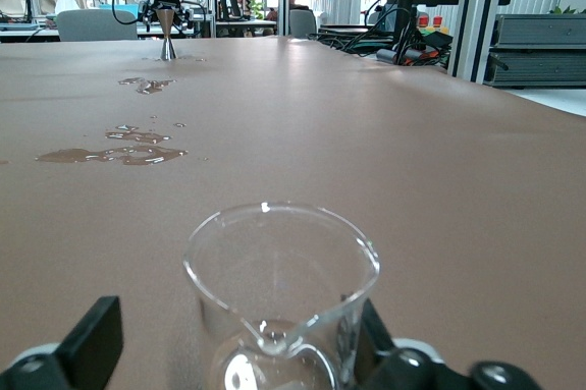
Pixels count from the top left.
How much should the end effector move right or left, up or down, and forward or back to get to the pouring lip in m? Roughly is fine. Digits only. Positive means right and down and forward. (0.04, 0.00, 0.00)
